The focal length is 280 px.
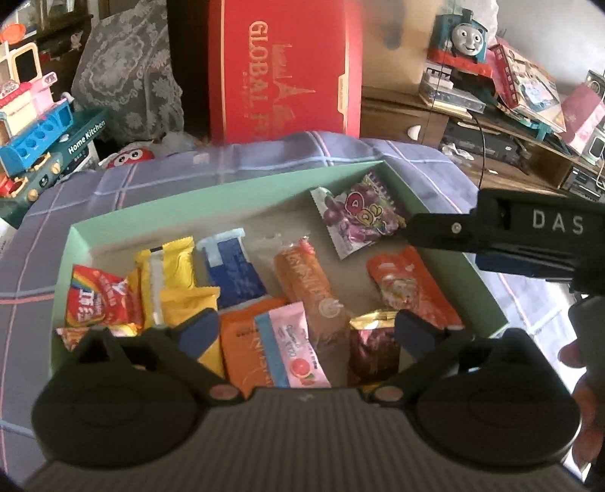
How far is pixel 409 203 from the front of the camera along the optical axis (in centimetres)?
30.2

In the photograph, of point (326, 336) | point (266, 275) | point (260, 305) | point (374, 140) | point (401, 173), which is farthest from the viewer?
point (374, 140)

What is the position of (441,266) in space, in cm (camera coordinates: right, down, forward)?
(14.2, 2.4, 26.8)

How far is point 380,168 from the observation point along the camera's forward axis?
0.33 m

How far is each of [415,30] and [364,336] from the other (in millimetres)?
722

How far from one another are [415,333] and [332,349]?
11.2 cm

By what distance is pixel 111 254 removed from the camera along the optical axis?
264mm

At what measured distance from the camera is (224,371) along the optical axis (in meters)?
0.20

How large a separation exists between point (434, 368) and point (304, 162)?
369 mm

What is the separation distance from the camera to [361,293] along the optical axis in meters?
0.27

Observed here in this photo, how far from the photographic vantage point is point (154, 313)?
212 millimetres

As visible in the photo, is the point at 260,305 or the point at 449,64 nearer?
the point at 260,305

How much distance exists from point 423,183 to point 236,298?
31.8 cm

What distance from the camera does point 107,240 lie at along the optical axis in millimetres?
259

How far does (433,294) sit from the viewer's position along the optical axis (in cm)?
25.7

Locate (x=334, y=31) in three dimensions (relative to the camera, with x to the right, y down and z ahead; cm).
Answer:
(6.2, -45.4, 47.6)

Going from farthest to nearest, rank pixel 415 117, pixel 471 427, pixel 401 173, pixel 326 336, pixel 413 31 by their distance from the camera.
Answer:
1. pixel 415 117
2. pixel 413 31
3. pixel 401 173
4. pixel 326 336
5. pixel 471 427

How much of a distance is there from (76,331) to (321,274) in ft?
0.69

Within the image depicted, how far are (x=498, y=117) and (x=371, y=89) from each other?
428 mm

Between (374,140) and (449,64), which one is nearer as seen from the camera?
(374,140)

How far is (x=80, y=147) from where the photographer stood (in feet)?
1.97

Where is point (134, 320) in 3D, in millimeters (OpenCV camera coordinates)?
(-155, 70, 215)
